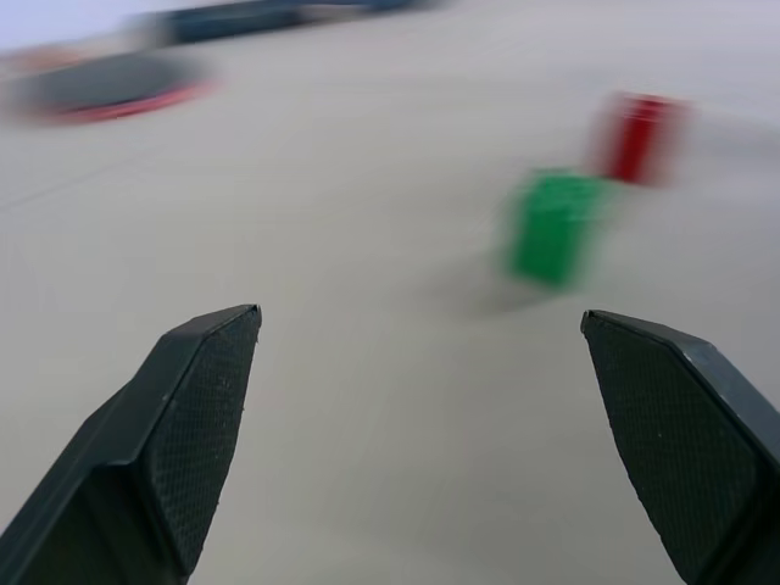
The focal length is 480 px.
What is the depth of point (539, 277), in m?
0.208
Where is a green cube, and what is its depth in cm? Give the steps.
Position in the image: (553, 216)
Opposite edges: (538, 279), (565, 170)
Span in pixels = sqrt((565 - 538)**2 + (279 - 170)**2) = 112 px
True span ~ 4.8 cm
Distance from the camera = focal length * true span / span in pixels = 480 * 4.8 / 112 = 20.6 cm
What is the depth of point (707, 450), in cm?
6.5
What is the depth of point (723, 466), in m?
0.062
